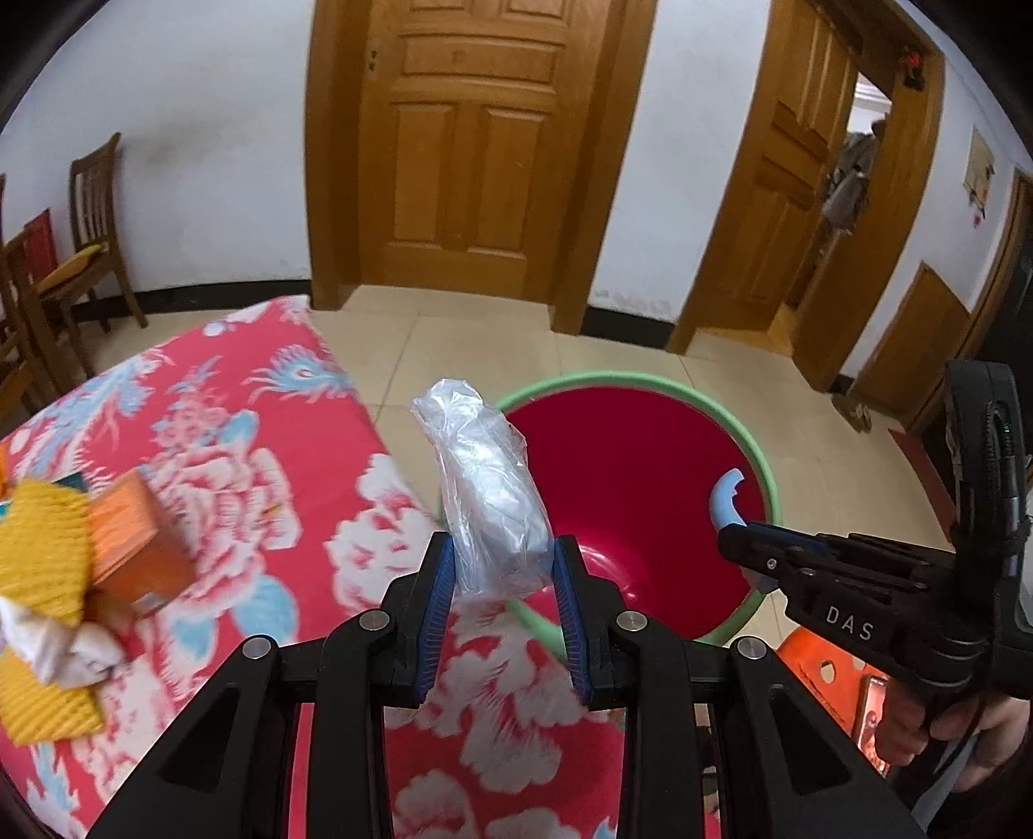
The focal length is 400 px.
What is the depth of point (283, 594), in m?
0.15
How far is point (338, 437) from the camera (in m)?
0.23
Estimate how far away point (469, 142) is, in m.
1.07
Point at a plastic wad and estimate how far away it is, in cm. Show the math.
Location: (494, 497)
Edges: (442, 499), (532, 480)
Apparent size = √((532 - 442)² + (499 - 480)²) = 92 px
Actual size ≈ 3.0 cm
Distance from the camera = focal length · actual size / apparent size = 400 · 3.0 / 92 = 13.0 cm
